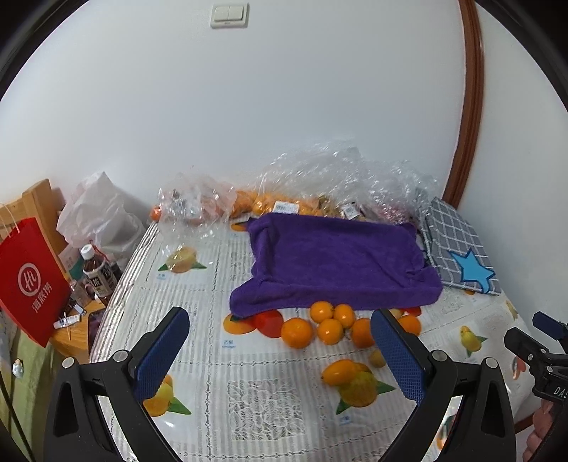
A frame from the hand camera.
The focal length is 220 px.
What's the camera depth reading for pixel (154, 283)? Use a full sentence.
Pixel (154, 283) appears at a camera distance of 31.8 cm.

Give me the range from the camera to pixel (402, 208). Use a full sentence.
The distance from the camera to pixel (402, 208) is 49.7 cm.

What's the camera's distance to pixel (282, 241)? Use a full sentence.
The estimated depth of pixel (282, 241) from the camera is 43.8 cm.

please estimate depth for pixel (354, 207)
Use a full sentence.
In camera coordinates, pixel (354, 207) has a depth of 52.1 cm.

